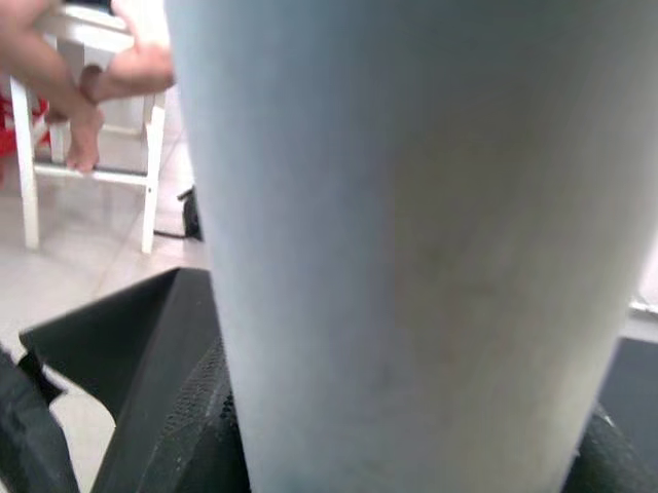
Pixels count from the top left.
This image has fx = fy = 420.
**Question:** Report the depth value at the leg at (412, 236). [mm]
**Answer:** 45

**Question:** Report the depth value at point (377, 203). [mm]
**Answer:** 44

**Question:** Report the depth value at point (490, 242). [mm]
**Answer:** 45

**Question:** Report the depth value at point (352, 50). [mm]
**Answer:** 39

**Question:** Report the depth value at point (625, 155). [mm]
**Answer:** 44

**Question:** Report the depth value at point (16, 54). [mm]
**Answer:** 873

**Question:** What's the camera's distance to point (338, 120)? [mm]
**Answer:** 42

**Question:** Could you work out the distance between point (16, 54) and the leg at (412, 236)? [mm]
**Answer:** 1140

